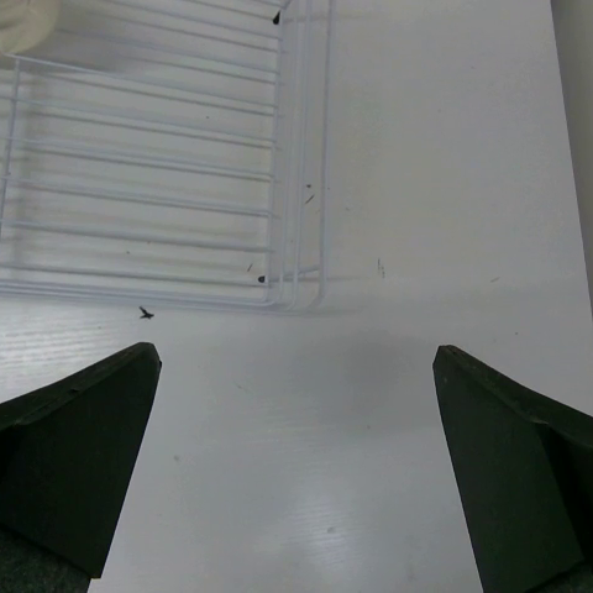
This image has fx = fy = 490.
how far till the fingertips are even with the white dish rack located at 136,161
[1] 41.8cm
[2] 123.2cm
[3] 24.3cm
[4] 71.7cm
3
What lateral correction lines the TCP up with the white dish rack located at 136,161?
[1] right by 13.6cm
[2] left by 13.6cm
2
